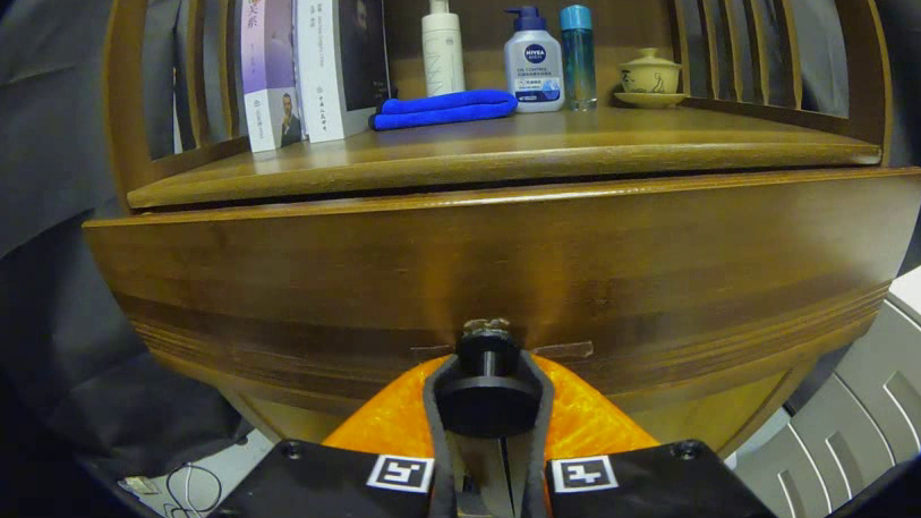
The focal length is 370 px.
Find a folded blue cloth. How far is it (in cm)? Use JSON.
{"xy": [444, 109], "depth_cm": 32.5}
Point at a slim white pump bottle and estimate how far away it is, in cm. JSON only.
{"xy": [442, 40], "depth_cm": 35.5}
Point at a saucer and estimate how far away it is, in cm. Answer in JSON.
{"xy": [650, 101], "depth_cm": 37.6}
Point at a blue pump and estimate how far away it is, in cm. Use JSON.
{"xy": [534, 65], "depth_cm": 35.6}
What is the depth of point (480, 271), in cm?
13.4
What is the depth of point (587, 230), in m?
0.128
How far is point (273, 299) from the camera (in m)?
0.143
